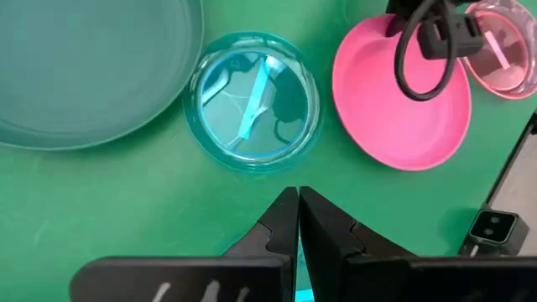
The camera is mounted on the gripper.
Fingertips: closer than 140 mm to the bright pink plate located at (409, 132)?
no
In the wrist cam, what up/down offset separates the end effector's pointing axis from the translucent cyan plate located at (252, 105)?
3 mm up
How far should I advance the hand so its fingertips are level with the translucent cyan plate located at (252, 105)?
roughly 204 mm
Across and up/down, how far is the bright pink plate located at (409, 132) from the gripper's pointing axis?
166 mm right; 38 mm down
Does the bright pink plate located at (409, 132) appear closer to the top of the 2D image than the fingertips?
yes
